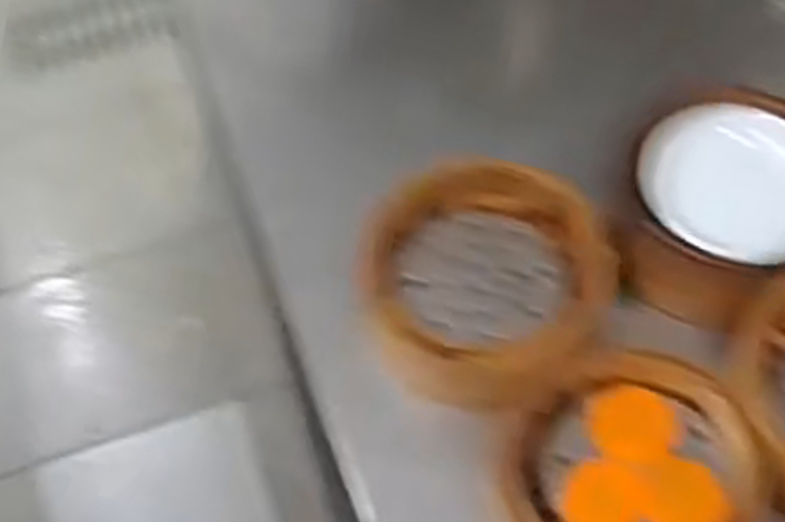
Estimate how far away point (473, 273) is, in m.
0.658
